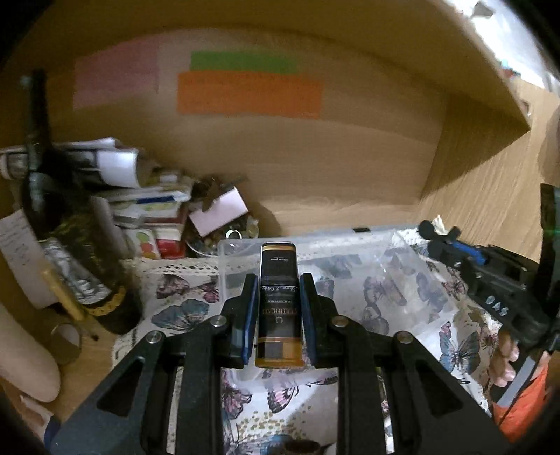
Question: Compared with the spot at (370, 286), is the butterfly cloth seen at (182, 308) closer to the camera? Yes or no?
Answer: yes

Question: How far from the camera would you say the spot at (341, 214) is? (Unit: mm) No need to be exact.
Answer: From the viewpoint of this photo, the spot at (341, 214) is 427 mm away.

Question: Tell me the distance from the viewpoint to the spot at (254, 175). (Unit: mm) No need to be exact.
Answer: The spot at (254, 175) has a depth from the camera of 331 mm.

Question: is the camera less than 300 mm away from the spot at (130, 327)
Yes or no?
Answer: yes

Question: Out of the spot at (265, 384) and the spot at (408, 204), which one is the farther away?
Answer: Checking the spot at (265, 384) against the spot at (408, 204), the farther from the camera turns out to be the spot at (408, 204).

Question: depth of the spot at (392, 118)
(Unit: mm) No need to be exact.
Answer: From the lens, the spot at (392, 118) is about 318 mm away.

